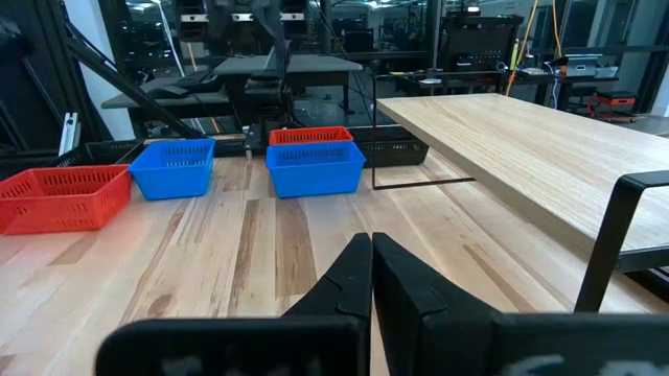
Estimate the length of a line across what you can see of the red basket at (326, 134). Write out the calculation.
Real size ≈ 15.8 cm
Edges: (269, 137), (350, 133)
Apparent size = √((350 − 269)² + (137 − 133)²) = 81 px
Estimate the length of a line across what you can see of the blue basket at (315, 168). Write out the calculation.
Real size ≈ 14.2 cm
Edges: (271, 172), (362, 166)
Apparent size = √((362 − 271)² + (172 − 166)²) = 91 px
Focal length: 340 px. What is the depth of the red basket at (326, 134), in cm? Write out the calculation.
Distance = focal length × real size / apparent size = 340 × 15.8 / 81 = 66.3 cm
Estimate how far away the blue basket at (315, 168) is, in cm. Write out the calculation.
Distance = focal length × real size / apparent size = 340 × 14.2 / 91 = 53.1 cm
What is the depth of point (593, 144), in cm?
29.3
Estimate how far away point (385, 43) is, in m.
4.204
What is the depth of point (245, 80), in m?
1.109
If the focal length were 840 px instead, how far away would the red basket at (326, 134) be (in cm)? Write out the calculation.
Distance = focal length × real size / apparent size = 840 × 15.8 / 81 = 163.9 cm
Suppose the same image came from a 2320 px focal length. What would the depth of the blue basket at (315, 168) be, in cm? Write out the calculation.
Distance = focal length × real size / apparent size = 2320 × 14.2 / 91 = 362.0 cm
